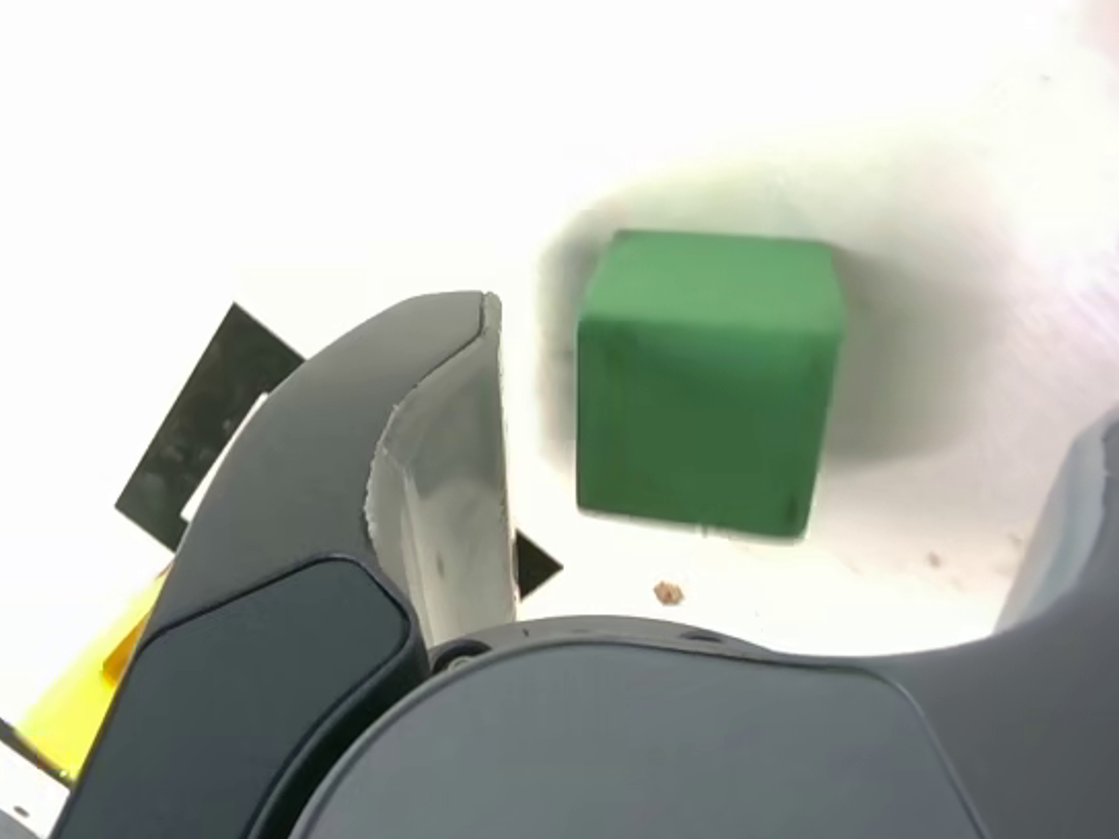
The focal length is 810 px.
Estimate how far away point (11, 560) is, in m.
0.28
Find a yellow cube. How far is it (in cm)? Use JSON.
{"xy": [97, 673], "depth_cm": 14.8}
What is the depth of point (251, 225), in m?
0.19
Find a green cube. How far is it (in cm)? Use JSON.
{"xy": [708, 381], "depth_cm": 12.6}
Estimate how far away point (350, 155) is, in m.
0.17
